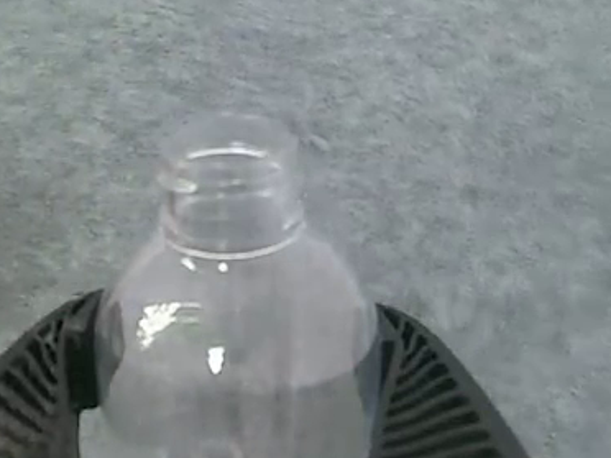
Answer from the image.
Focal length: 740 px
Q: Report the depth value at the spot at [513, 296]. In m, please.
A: ~0.329 m
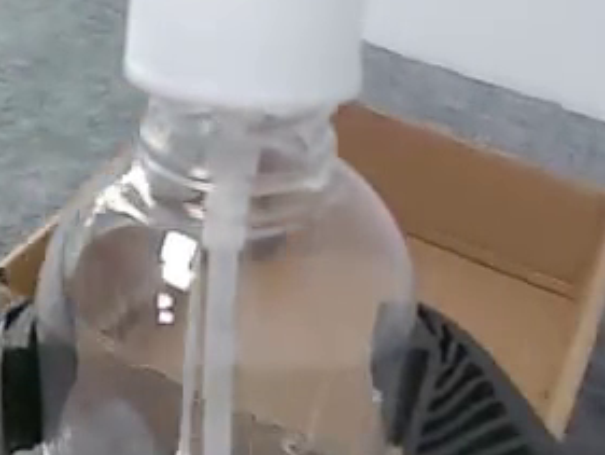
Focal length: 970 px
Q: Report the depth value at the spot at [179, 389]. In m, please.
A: ~0.096 m
